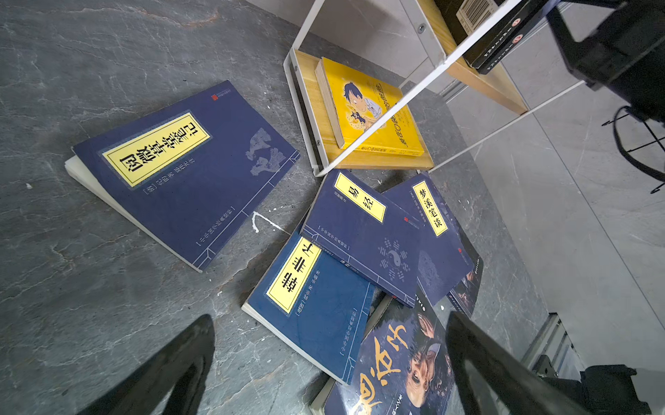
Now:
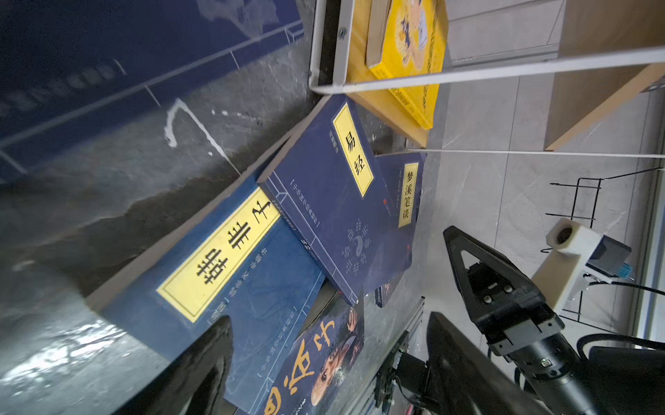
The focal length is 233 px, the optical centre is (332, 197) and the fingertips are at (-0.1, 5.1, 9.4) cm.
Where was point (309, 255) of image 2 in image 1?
[352, 271]
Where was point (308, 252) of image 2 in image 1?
[350, 269]
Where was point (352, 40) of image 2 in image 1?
[324, 142]
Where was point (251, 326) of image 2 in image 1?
[324, 319]
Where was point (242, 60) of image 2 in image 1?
[274, 182]
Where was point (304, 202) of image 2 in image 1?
[332, 236]
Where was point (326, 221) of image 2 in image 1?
[354, 244]
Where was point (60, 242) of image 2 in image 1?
[228, 283]
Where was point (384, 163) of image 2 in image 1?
[393, 194]
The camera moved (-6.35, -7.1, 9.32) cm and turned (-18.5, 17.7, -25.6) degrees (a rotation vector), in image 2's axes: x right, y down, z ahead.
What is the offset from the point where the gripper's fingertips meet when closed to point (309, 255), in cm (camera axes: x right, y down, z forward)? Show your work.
Match in image 1: (352, 271)
Lens distortion: small
Corrected for the turn = (352, 271) rotated by (18.5, -17.7, 25.6) degrees = (264, 182)
Disparity in y = 182 - 255 = -73 px
Pixels from centre = 182 - 197 = -15 px
Depth = (focal length * move down - pixels from centre * move ahead) / disparity = (233 * (-7.1) - (-15) * 9.32) / (-73) = (-1654.3 - (-139.8)) / (-73) = -1514.5 / (-73) = 20.7 cm
Right of the camera ≈ -2.0 cm
Down from the camera ≈ 4.8 cm
Offset = (right, down, depth) - fingertips = (-2.0, 4.8, 20.7) - (-0.1, 5.1, 9.4) = (-1.9, -0.3, 11.3) cm
Between the fingers? no
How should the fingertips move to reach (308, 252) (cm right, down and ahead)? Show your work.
Match in image 1: (350, 269)
Lens distortion: small
Corrected for the turn = (350, 269) rotated by (18.5, -17.7, 25.6) degrees = (263, 179)
Disparity in y = 179 - 252 = -73 px
Pixels from centre = 179 - 197 = -18 px
Depth = (focal length * move down - pixels from centre * move ahead) / disparity = (233 * (-7.1) - (-18) * 9.32) / (-73) = (-1654.3 - (-167.76)) / (-73) = -1486.54 / (-73) = 20.4 cm
Right of the camera ≈ -2.0 cm
Down from the camera ≈ 4.5 cm
Offset = (right, down, depth) - fingertips = (-2.0, 4.5, 20.4) - (-0.1, 5.1, 9.4) = (-1.9, -0.6, 11.0) cm
Between the fingers? no
